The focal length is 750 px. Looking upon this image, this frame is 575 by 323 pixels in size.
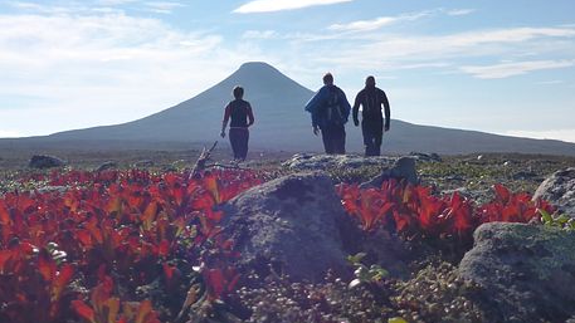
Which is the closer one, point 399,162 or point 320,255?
point 320,255

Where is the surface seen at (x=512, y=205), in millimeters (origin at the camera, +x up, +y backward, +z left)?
(-385, -6744, -1957)

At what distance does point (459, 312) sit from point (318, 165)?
30.2 ft

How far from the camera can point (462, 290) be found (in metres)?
4.84

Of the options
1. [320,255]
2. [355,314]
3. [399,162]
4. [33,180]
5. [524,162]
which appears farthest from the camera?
[524,162]

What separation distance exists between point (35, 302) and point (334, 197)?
2717 millimetres

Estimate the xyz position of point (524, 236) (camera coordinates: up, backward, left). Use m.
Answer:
(-0.51, -5.26, -1.60)

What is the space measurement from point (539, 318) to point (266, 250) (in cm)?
184

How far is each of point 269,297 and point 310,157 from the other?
1105 cm

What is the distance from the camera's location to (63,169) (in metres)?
20.6

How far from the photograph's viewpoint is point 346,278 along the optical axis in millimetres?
5171

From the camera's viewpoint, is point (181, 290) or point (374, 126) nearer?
point (181, 290)

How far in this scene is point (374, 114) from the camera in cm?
1585

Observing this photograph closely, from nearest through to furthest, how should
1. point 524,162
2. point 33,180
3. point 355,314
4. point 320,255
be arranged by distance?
point 355,314 < point 320,255 < point 33,180 < point 524,162

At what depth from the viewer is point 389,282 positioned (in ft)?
16.6

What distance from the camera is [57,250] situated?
5.47 metres

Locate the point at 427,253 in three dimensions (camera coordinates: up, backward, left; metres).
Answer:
(-0.71, -5.95, -1.08)

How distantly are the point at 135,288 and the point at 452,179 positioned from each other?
377 inches

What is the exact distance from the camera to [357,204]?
648cm

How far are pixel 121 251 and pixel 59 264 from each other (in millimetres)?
446

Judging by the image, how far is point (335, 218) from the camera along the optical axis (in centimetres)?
607

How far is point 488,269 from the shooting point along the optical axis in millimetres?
5013

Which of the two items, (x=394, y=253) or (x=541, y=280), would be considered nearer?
(x=541, y=280)
